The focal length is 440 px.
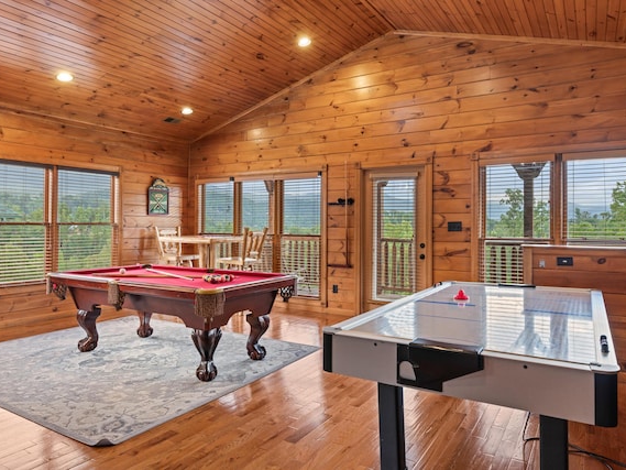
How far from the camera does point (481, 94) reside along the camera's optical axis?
16.3ft

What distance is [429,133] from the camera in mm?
5308

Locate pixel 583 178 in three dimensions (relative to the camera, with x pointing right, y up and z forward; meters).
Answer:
(2.80, 0.58, 4.48)

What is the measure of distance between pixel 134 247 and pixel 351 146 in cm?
362

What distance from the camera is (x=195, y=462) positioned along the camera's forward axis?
2.26 m

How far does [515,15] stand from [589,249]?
7.56 ft

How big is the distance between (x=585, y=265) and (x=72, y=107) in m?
5.97

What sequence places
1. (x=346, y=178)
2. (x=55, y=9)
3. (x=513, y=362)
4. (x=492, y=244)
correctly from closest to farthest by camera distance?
(x=513, y=362), (x=55, y=9), (x=492, y=244), (x=346, y=178)

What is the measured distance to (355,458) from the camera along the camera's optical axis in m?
2.28

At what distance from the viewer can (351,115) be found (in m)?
5.87

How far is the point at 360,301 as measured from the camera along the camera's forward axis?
5880 millimetres

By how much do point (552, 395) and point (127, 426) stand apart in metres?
2.37

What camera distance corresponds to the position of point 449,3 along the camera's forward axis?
13.9 feet

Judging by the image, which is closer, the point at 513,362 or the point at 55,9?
the point at 513,362

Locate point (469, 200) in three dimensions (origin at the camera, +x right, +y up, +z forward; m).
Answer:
(1.81, 0.40, 5.07)

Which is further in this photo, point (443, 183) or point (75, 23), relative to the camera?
point (443, 183)

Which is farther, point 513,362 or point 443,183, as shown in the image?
point 443,183

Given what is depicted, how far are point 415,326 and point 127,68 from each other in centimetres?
471

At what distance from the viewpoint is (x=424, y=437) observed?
8.25ft

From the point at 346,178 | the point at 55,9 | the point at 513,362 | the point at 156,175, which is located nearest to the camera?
the point at 513,362

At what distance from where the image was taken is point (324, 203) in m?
6.17

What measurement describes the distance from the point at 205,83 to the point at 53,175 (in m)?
2.31

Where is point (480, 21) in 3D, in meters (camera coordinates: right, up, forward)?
(1.71, 2.19, 4.47)
